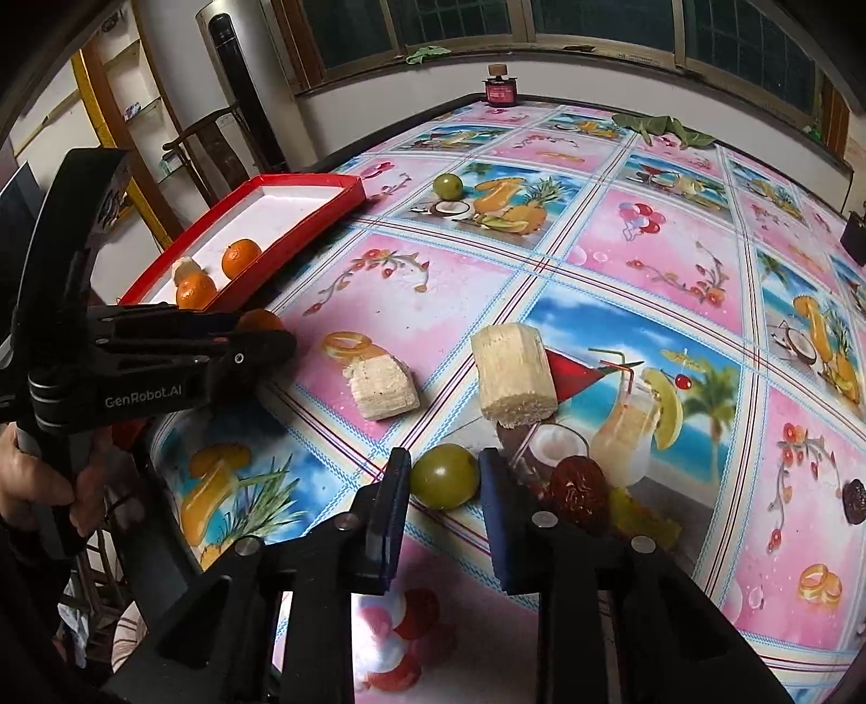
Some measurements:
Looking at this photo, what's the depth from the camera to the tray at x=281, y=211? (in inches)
11.8 in
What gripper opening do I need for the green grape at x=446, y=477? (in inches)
1.0 in
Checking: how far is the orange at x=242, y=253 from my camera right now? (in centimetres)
21.3 cm
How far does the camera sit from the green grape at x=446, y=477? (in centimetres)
11.2 cm
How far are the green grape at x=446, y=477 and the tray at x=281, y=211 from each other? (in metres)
0.333 m
